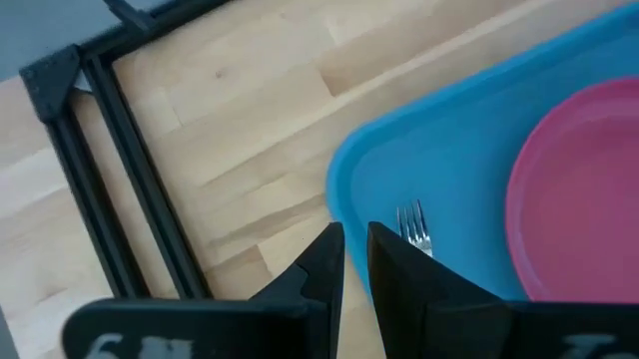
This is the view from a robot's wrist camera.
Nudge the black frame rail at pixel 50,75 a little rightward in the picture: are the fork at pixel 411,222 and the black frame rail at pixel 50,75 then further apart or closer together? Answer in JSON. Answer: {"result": "closer together"}
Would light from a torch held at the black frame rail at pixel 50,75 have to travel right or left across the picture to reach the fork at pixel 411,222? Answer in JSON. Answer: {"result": "right"}
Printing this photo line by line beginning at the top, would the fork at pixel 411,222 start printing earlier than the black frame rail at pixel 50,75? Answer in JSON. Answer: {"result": "no"}
